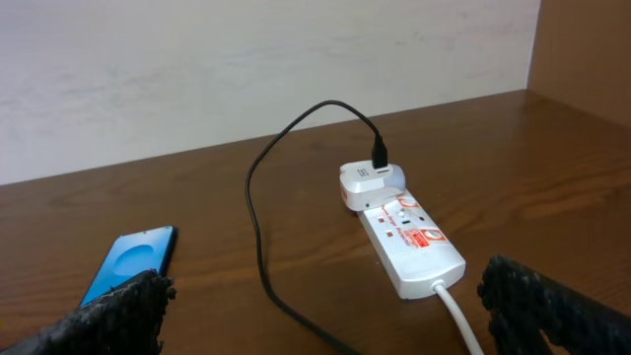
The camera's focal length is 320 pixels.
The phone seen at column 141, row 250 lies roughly 0.337 meters from the fingertips.
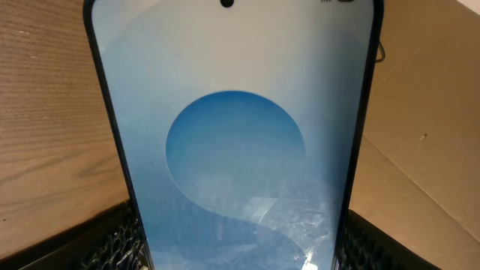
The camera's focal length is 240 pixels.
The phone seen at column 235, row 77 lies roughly 0.056 meters from the fingertips.
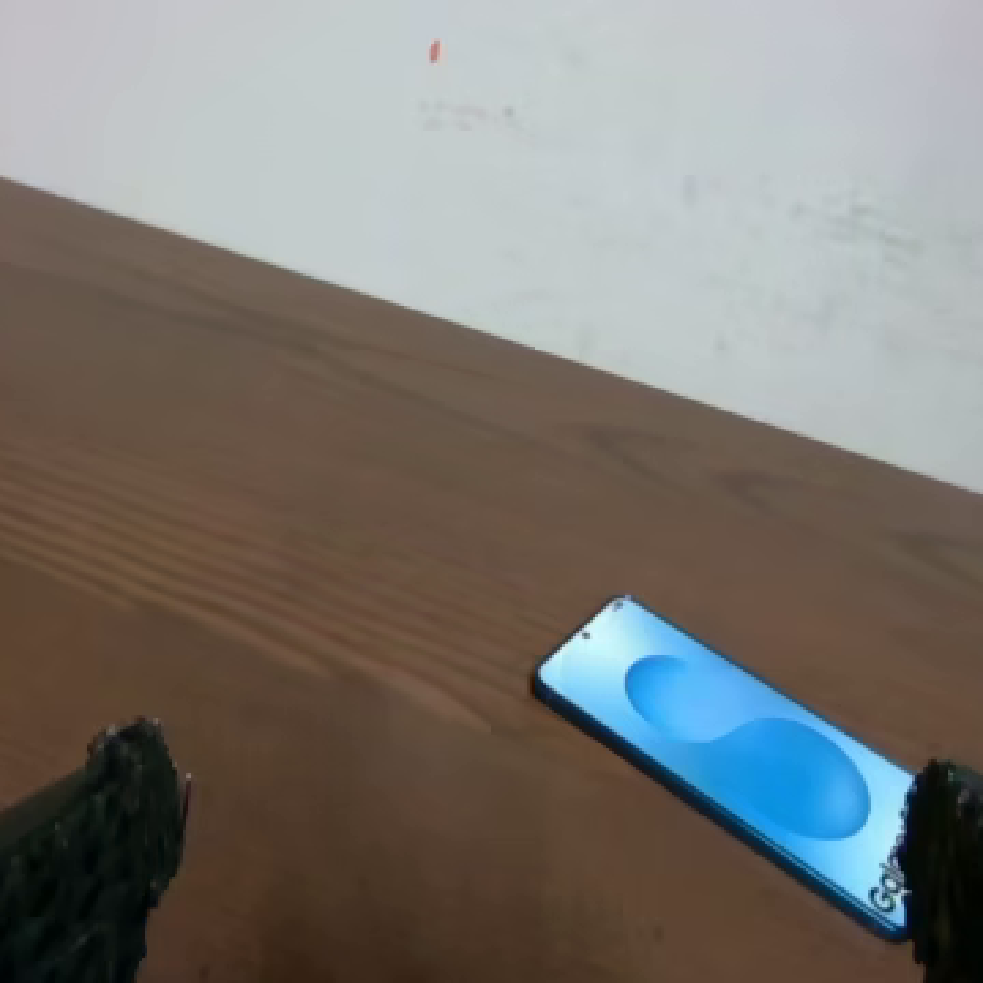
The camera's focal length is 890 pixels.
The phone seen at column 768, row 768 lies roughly 0.260 meters from the fingertips.
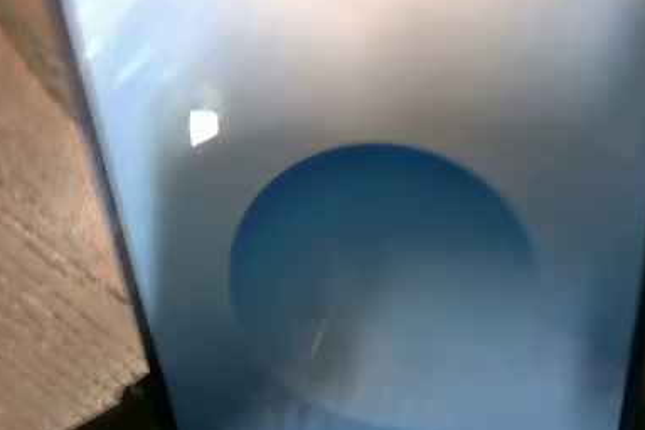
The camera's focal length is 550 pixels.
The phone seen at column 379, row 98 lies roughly 0.057 meters from the fingertips.
